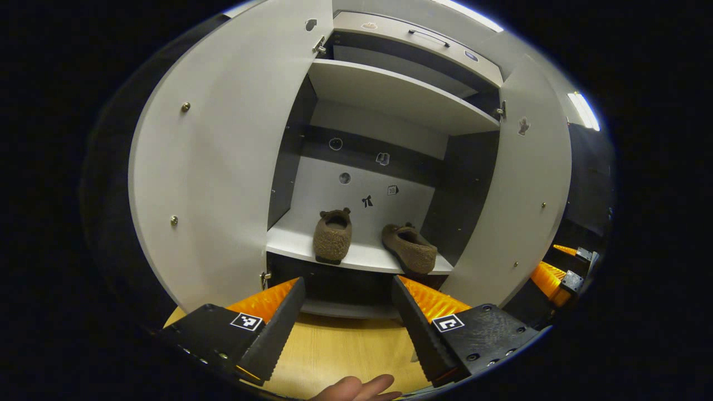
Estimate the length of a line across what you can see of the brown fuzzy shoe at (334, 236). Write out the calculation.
True size ≈ 7.6 cm
Edges: (313, 236), (351, 236)
Apparent size = 351 − 313 = 38 px
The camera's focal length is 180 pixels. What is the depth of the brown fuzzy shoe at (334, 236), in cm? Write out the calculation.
Distance = focal length × true size / apparent size = 180 × 7.6 / 38 = 36.0 cm
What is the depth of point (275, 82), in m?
0.17
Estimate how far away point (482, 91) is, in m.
0.37
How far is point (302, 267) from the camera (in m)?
0.56
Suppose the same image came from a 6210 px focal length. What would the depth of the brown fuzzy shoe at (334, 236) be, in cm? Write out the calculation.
Distance = focal length × true size / apparent size = 6210 × 7.6 / 38 = 1242.0 cm
